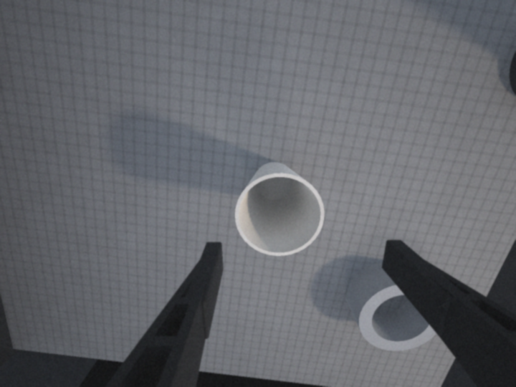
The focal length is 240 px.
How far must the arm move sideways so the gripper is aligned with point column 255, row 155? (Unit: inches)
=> Left: 0.7 in
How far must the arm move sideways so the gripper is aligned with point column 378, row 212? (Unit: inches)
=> Right: 5.7 in
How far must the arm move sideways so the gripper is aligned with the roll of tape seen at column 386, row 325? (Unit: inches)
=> Right: 6.7 in
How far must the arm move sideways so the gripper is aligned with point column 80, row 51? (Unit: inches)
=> Left: 8.5 in
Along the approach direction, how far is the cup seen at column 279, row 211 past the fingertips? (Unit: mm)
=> 185 mm
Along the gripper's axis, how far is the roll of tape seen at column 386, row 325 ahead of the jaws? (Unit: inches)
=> 7.6 in
